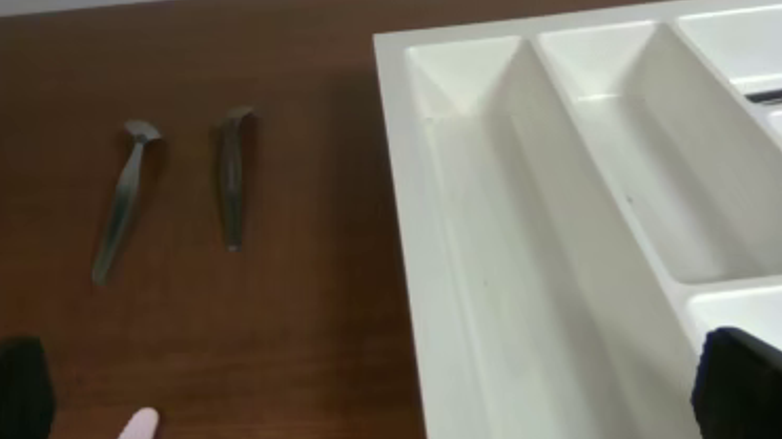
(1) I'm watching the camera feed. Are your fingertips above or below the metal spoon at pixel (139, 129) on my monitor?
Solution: below
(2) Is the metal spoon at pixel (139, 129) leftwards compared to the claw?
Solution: yes
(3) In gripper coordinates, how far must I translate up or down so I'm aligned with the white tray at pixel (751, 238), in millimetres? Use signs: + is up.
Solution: -113
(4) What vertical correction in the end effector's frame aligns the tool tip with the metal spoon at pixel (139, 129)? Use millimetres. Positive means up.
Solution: -121
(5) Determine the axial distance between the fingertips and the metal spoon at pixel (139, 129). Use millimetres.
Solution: 321
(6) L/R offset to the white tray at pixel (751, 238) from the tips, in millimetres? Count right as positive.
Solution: +174
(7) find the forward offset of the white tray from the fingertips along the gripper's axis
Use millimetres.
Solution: 190
